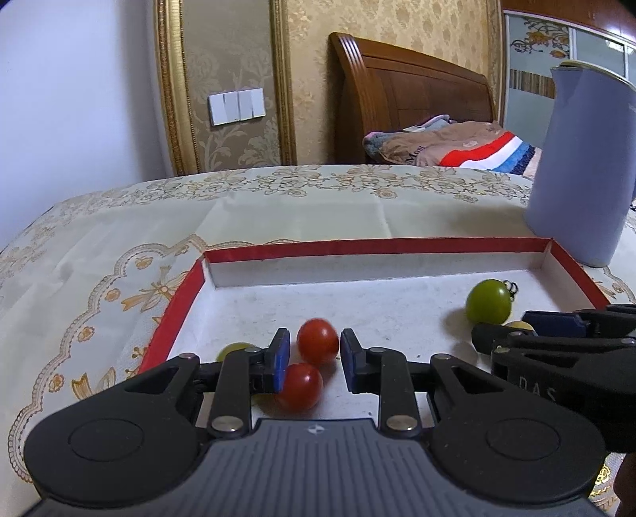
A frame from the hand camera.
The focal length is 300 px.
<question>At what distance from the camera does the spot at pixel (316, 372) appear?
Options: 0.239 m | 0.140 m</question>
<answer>0.140 m</answer>
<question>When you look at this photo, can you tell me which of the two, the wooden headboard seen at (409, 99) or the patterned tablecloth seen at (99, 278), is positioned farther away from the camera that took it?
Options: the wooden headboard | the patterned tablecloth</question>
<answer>the wooden headboard</answer>
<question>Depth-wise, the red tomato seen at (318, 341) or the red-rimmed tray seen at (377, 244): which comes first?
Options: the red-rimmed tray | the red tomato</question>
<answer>the red tomato</answer>
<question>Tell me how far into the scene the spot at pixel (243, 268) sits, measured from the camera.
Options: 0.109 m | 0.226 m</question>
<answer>0.226 m</answer>
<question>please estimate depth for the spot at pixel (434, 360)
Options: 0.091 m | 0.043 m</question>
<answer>0.091 m</answer>
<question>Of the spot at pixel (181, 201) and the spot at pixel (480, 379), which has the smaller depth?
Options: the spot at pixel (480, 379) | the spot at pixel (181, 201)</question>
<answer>the spot at pixel (480, 379)</answer>
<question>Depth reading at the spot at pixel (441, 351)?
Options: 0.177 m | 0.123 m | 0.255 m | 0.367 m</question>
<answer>0.177 m</answer>
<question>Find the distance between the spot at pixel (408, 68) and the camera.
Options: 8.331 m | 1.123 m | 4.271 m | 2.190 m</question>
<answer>1.123 m</answer>
